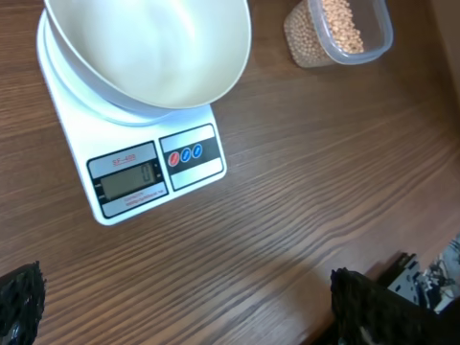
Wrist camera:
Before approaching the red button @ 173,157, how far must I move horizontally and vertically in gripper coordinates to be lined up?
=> 21 millimetres left, 50 millimetres down
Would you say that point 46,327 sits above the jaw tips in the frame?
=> no
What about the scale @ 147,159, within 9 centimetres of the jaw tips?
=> no
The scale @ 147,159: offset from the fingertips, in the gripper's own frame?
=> 45 millimetres left, 45 millimetres down, 199 millimetres forward
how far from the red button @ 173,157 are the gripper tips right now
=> 221 millimetres
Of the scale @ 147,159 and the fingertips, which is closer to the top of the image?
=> the scale @ 147,159
